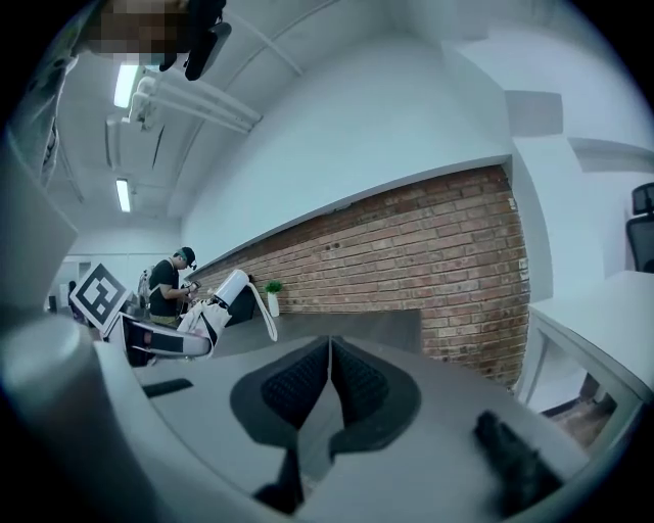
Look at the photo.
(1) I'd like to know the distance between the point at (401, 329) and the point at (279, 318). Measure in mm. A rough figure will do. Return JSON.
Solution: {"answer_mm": 869}
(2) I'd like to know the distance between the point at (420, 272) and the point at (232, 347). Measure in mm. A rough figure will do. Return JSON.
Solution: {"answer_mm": 1045}
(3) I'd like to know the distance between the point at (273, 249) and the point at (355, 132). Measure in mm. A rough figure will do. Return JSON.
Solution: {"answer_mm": 1108}
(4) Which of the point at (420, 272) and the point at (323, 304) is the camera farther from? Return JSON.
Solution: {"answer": "point at (323, 304)"}
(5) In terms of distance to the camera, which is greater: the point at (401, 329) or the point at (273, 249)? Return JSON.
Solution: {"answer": "point at (273, 249)"}
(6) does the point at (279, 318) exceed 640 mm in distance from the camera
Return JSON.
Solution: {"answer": true}
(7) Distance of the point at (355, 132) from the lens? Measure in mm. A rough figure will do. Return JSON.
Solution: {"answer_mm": 779}
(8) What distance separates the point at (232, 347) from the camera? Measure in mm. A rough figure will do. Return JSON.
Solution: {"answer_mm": 634}
